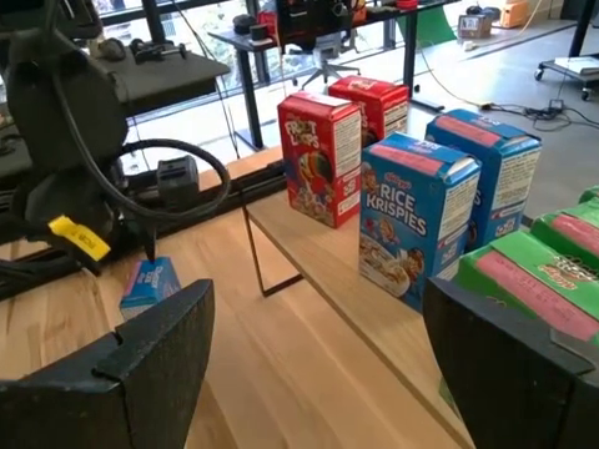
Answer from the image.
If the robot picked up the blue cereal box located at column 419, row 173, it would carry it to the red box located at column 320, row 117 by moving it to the left in the frame.
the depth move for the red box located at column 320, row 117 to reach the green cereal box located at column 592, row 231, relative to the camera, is closer
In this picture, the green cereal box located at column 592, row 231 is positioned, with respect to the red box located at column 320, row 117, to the right.
